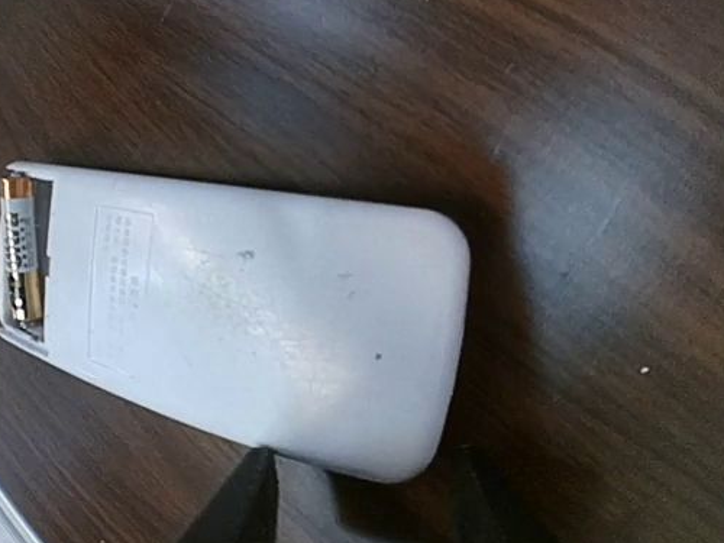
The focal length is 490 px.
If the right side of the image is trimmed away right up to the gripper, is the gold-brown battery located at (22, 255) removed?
no
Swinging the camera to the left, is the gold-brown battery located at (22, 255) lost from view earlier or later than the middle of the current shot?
later
